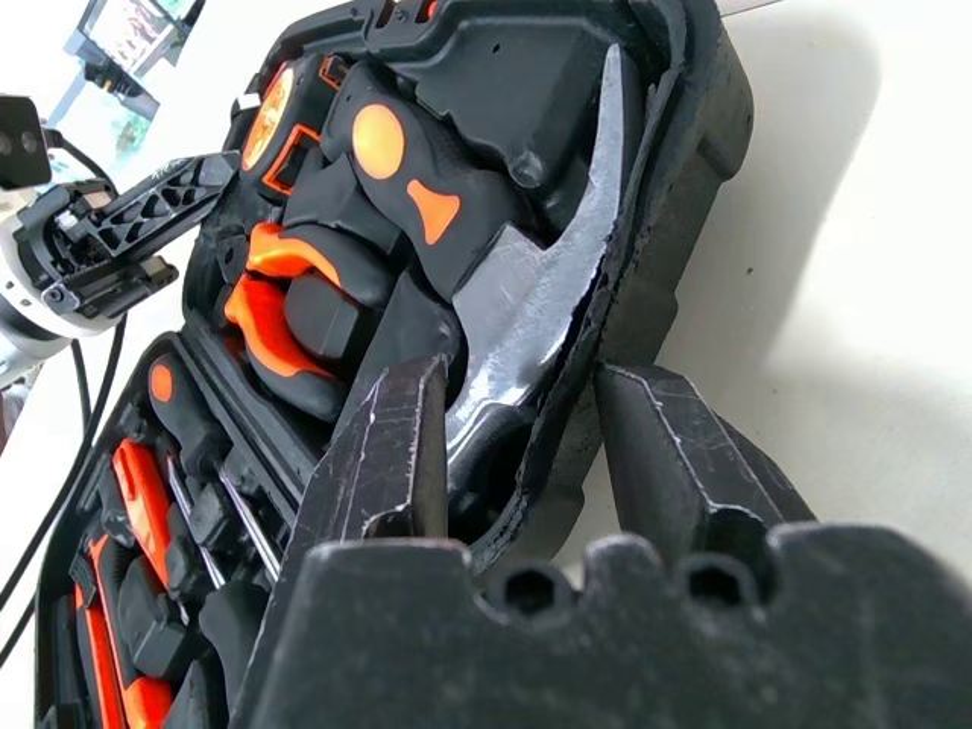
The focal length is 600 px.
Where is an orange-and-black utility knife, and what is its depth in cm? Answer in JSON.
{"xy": [450, 205], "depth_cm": 14.6}
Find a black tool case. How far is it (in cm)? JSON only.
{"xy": [508, 69], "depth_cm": 15.0}
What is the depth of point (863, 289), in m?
0.109
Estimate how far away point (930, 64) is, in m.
0.113
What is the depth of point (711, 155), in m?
0.095
